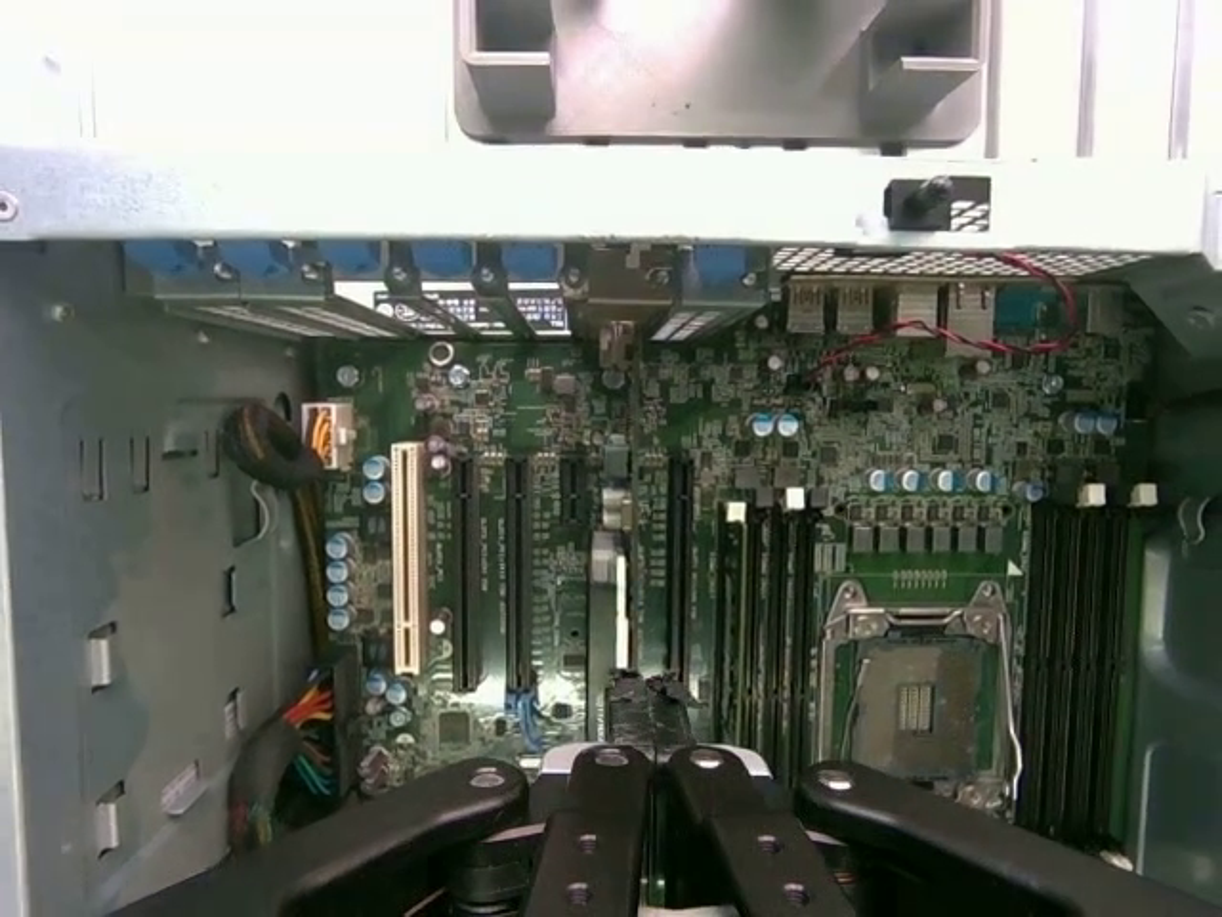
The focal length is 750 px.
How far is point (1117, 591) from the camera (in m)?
0.294
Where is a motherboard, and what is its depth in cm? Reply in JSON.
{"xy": [770, 514], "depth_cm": 28.1}
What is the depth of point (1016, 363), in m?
0.289
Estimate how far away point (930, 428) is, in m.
0.290
